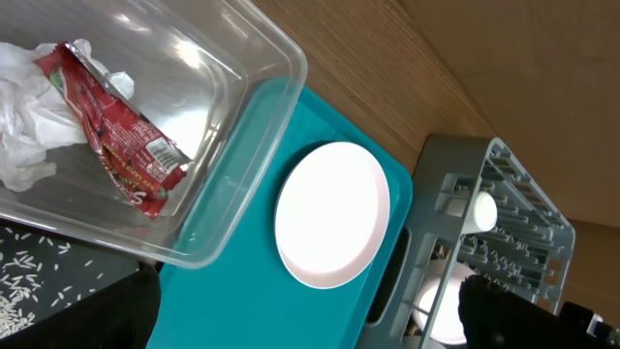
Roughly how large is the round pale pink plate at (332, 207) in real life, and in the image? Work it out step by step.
Real size ≈ 18.9 cm
Opposite edges: (332, 143), (332, 287)
Apparent size = 287 - 143 = 144 px
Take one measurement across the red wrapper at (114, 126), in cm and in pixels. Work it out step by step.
Real size ≈ 12.8 cm
Opposite edges: (54, 51), (167, 191)
Apparent size = sqrt((167 - 54)^2 + (191 - 51)^2) = 180 px
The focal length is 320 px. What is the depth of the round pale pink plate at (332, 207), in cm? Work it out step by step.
Depth = focal length * real size / apparent size = 320 * 18.9 / 144 = 42.0 cm
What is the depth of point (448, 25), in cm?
46.0
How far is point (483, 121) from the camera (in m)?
0.632
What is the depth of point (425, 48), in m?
0.504
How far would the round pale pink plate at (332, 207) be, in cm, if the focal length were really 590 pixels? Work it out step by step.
Depth = focal length * real size / apparent size = 590 * 18.9 / 144 = 77.4 cm
